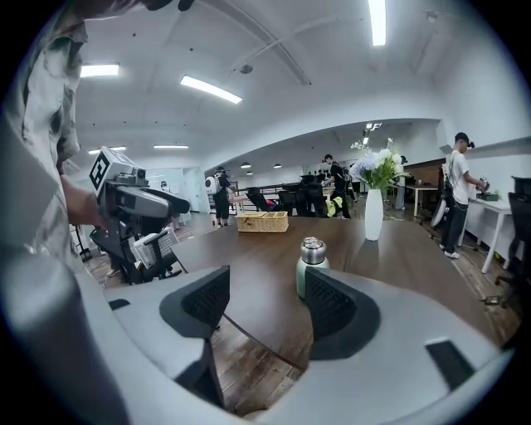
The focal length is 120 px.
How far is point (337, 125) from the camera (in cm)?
212.5
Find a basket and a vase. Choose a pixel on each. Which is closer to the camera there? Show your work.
Basket: pixel (250, 222), depth: about 73.3 cm
Vase: pixel (375, 206), depth: about 40.3 cm
Depths: 40.3 < 73.3
Closer: vase
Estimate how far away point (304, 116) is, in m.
2.455
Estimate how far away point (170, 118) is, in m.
2.900
